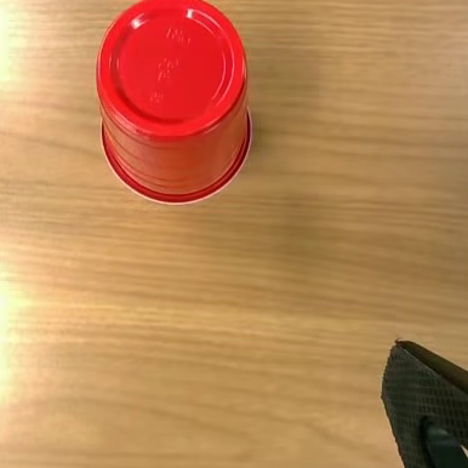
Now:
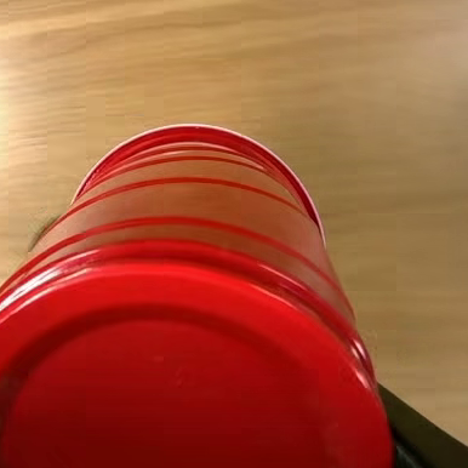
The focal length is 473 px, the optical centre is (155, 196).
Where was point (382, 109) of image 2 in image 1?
out of view
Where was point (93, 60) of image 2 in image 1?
out of view
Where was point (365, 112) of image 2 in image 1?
[454, 47]
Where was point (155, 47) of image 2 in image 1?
out of view
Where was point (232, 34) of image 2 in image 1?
out of view
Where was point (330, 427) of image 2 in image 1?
on the gripper
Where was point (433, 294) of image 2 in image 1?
out of view
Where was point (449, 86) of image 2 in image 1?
out of view
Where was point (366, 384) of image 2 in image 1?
on the gripper
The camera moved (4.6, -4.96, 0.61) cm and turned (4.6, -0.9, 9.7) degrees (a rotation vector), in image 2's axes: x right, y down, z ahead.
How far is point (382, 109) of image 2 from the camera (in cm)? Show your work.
In image 1: out of view, so can't triangulate
Depth by eye ≈ 29.6 cm
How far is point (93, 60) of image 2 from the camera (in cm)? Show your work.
In image 1: out of view, so can't triangulate
Depth by eye ≈ 32.1 cm
